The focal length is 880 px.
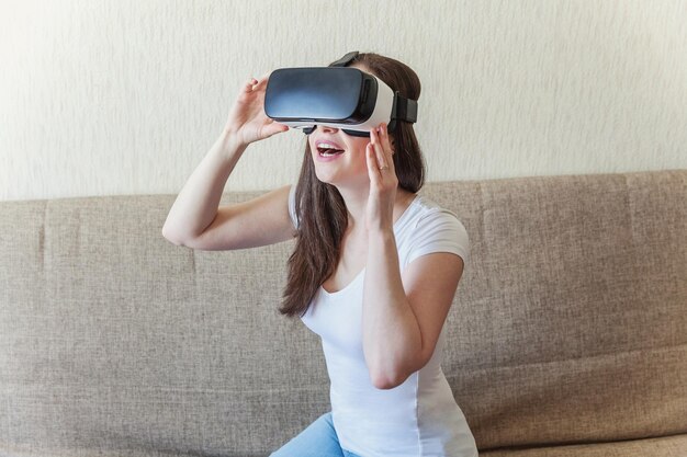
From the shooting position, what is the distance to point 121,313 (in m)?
1.79

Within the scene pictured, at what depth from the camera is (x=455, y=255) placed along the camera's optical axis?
1.33 metres

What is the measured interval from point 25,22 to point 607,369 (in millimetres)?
1441

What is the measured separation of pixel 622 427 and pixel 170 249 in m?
1.02

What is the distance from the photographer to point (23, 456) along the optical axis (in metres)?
1.77

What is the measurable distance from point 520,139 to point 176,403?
37.7 inches

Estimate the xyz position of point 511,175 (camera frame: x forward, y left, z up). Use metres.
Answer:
(2.02, -0.39, 0.12)

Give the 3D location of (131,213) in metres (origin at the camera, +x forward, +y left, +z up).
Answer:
(1.83, 0.44, 0.03)

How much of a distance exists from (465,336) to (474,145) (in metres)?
0.46

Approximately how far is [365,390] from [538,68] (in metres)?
0.93

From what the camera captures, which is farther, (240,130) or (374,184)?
(240,130)

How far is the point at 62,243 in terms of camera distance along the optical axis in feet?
5.92

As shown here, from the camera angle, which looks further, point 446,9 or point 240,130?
point 446,9

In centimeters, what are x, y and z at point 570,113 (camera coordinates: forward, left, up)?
(202, -52, 26)

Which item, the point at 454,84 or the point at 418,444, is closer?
the point at 418,444

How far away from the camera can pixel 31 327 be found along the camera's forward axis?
179 cm

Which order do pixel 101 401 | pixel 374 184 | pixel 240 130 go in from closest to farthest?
pixel 374 184 < pixel 240 130 < pixel 101 401

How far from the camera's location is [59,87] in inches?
75.5

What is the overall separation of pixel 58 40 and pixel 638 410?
147 cm

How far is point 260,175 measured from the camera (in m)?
1.97

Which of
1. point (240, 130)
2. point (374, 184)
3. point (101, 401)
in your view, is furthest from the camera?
point (101, 401)

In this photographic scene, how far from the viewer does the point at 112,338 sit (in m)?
1.79

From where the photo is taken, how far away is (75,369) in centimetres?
179
